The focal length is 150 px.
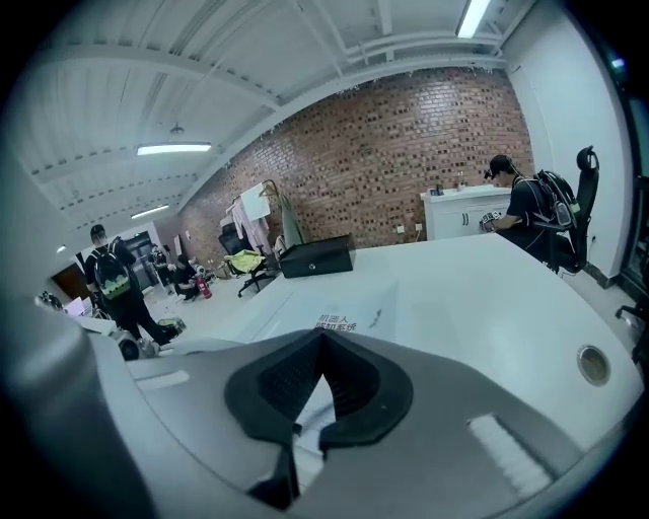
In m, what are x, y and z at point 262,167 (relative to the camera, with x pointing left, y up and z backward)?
(1.079, 1.516, -2.372)

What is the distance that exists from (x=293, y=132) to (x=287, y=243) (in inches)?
67.58

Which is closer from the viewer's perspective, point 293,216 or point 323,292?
point 323,292

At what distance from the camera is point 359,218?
2.128 metres

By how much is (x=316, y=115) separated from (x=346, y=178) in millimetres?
1050

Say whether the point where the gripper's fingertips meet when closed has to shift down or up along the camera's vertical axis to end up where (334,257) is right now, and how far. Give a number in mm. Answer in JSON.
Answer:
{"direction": "up", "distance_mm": 41}

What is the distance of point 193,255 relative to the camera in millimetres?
4947

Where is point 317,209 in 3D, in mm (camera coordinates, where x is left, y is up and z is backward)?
(89, 695, -2318)

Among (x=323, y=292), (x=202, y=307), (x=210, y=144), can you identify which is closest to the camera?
(x=323, y=292)

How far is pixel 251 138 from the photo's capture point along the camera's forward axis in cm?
219.4

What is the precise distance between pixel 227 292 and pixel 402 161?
138.28 inches

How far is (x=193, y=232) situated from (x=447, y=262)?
6233 mm

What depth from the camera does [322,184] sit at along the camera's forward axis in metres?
2.132

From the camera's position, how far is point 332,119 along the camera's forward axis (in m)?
1.683

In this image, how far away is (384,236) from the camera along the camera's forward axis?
6.855 ft

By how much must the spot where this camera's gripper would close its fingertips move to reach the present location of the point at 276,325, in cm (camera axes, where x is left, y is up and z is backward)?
(9.3, -9.9, -19.1)

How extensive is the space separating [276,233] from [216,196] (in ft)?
6.463

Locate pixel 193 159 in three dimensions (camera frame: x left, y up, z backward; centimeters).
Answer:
(294.3, 213.1, -248.5)

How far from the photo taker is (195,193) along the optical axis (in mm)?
3428

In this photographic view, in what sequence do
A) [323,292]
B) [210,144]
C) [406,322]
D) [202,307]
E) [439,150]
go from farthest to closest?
[202,307] > [210,144] > [439,150] > [323,292] > [406,322]

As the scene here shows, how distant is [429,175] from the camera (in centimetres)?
155.1

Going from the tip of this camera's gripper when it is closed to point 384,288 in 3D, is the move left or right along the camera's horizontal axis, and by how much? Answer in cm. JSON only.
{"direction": "right", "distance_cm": 14.4}

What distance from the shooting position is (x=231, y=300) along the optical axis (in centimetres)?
225.3

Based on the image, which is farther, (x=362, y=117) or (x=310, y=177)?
(x=310, y=177)

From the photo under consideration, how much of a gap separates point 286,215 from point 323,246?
1709 millimetres

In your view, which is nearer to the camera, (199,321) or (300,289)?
(300,289)

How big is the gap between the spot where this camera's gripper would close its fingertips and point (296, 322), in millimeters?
212
